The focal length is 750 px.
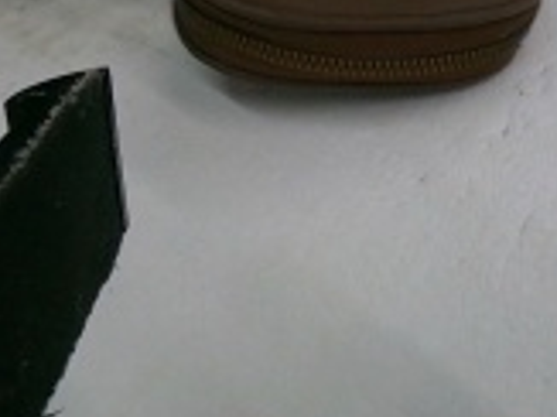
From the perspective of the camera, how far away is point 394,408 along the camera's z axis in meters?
0.151

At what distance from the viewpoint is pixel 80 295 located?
99 millimetres

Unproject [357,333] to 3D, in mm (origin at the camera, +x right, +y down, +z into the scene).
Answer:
(17, 27, 163)

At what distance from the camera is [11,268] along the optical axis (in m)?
0.081

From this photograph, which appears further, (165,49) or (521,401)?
(165,49)

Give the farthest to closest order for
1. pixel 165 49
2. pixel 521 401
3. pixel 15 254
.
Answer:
pixel 165 49 → pixel 521 401 → pixel 15 254

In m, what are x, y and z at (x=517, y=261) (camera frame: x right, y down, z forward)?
(0.055, 0.012, 0.167)

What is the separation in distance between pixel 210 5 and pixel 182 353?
96mm

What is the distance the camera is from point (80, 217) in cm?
10.0

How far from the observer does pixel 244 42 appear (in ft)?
0.664

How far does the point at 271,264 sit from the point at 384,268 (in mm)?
27

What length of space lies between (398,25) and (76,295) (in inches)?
4.75

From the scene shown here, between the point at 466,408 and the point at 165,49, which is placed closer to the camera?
the point at 466,408

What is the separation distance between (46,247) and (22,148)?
12 mm

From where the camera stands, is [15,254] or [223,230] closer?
[15,254]

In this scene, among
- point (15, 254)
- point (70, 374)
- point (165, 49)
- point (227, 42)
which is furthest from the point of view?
point (165, 49)

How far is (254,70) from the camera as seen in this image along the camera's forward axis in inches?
8.02

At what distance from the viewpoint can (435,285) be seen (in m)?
0.168

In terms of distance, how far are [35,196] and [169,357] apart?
0.089 meters

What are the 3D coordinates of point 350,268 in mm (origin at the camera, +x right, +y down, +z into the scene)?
(17, 14, 175)

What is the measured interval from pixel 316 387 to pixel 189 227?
57mm

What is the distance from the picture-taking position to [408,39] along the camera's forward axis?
0.614 ft

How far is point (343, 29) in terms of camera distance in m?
0.191
